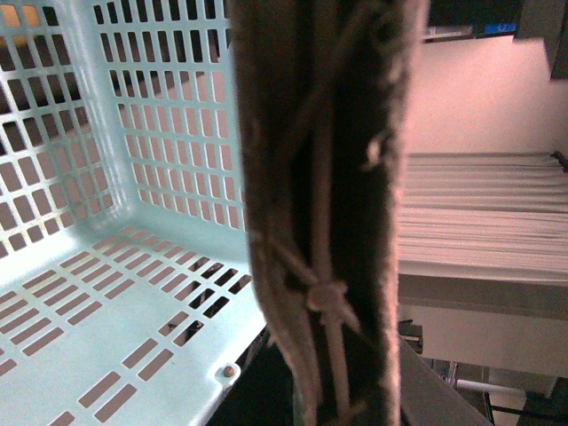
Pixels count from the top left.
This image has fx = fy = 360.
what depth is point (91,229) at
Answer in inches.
13.1 in.
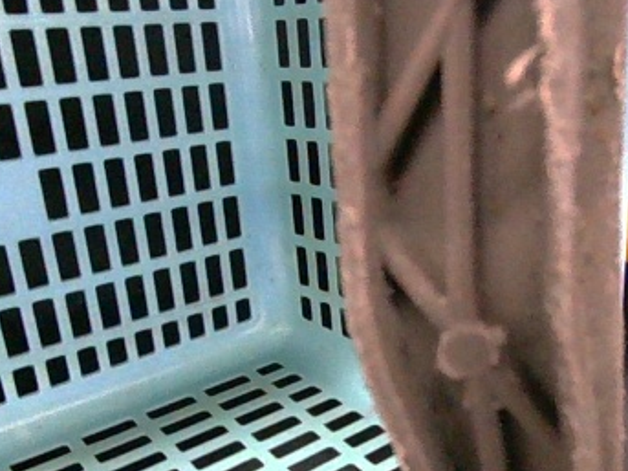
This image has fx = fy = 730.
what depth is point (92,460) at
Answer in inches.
12.3 in.
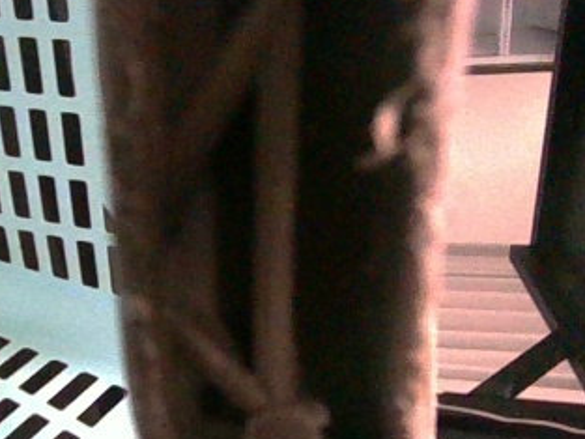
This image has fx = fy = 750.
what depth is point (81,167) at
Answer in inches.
11.1 in.
